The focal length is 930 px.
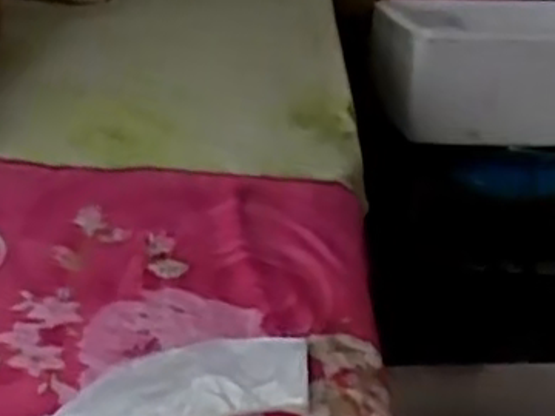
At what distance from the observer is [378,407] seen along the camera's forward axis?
0.566 metres

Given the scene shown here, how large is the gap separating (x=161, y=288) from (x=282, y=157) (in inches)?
9.45

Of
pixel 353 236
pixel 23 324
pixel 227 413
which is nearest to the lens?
pixel 227 413

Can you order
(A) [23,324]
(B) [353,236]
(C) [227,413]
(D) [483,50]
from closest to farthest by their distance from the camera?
(C) [227,413]
(A) [23,324]
(B) [353,236]
(D) [483,50]

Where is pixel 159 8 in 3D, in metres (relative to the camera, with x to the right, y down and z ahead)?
(-0.143, -0.243, 1.109)

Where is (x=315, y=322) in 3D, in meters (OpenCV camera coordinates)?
(0.024, 0.076, 0.623)

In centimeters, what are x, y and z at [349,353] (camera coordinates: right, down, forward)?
(4.4, 9.2, 60.3)

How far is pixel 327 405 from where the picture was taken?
0.560 m

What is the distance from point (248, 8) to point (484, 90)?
31.0 cm

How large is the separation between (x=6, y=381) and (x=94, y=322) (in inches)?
2.95

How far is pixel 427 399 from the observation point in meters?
1.158

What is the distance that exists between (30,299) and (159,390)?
128mm

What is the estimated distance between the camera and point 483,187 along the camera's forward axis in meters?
1.299

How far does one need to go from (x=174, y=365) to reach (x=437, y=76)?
2.385ft

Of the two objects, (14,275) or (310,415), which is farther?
(14,275)

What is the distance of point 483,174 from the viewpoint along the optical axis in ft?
4.171

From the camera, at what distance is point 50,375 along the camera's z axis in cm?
55.8

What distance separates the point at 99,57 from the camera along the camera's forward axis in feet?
3.096

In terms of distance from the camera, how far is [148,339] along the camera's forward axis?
0.594 meters

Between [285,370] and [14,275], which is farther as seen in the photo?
[14,275]

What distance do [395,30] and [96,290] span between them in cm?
76.0

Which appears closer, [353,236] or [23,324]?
[23,324]

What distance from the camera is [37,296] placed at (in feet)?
2.029
